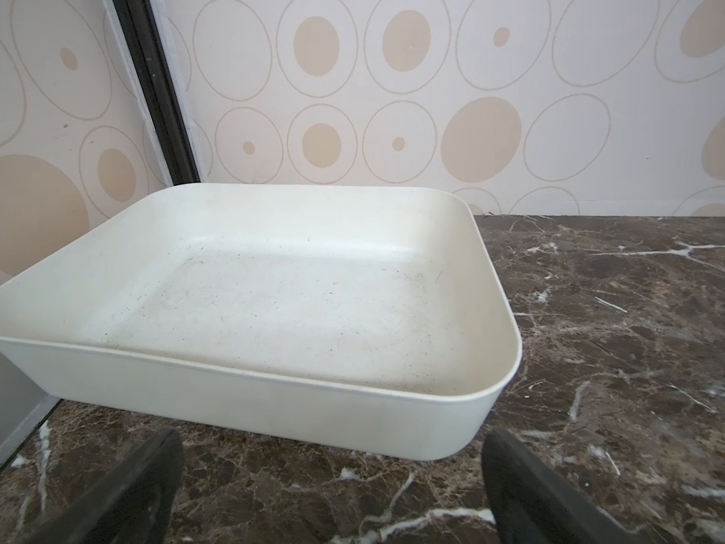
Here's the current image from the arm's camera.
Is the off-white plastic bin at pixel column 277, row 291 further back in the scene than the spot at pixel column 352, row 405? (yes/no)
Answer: Yes
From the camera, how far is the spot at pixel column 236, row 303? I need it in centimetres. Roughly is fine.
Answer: Close to 31 centimetres.
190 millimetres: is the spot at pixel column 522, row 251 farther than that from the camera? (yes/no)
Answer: Yes
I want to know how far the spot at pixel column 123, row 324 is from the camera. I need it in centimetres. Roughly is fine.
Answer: The camera is 28 centimetres from the spot at pixel column 123, row 324.
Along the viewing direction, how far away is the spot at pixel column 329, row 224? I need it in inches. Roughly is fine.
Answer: That's 15 inches.
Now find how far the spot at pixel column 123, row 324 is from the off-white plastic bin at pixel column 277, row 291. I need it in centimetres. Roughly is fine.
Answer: ~16 centimetres
